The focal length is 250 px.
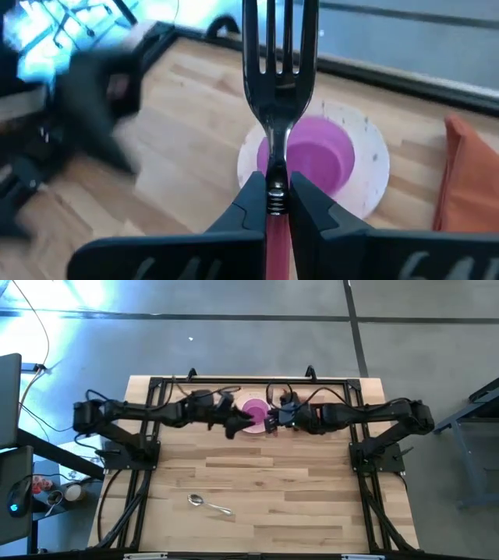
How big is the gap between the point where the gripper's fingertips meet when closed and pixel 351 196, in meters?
0.248

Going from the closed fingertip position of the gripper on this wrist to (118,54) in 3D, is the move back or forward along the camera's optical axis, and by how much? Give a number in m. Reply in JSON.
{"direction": "forward", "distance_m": 0.080}

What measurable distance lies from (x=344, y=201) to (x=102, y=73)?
29.5 centimetres

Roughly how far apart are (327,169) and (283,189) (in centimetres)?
26.9

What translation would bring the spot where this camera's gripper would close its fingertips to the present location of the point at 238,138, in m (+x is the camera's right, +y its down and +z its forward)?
(-0.034, -0.023, 0.323)

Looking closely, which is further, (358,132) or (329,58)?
(329,58)

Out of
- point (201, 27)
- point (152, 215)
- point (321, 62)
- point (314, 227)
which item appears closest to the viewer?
point (314, 227)

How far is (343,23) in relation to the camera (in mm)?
1881

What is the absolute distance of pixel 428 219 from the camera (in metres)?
0.289

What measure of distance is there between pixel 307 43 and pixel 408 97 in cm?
35.4

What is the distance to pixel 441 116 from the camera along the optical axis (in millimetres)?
348

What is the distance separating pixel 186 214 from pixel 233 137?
14.6cm

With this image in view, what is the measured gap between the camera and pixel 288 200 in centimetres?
9.6

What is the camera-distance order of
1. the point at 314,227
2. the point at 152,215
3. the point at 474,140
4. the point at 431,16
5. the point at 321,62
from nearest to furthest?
the point at 314,227
the point at 474,140
the point at 152,215
the point at 321,62
the point at 431,16

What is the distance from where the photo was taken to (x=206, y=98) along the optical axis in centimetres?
50.7

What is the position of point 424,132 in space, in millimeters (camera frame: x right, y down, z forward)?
(236, -12, 343)

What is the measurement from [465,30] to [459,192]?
1.766 metres

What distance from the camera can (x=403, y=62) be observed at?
152.1cm

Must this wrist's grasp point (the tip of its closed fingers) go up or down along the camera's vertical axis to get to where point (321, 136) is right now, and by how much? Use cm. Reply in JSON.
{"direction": "up", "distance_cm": 2.7}

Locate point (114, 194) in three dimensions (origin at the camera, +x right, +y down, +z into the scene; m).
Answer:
(-0.243, 0.093, 0.444)

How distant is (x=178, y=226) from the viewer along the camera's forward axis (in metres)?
0.376

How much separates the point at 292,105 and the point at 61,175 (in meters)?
0.584

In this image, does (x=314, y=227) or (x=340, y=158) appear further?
(x=340, y=158)

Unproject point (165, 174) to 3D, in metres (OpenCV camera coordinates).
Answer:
(-0.149, 0.056, 0.435)

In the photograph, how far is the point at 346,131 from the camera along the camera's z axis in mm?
372

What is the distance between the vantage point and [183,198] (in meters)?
0.400
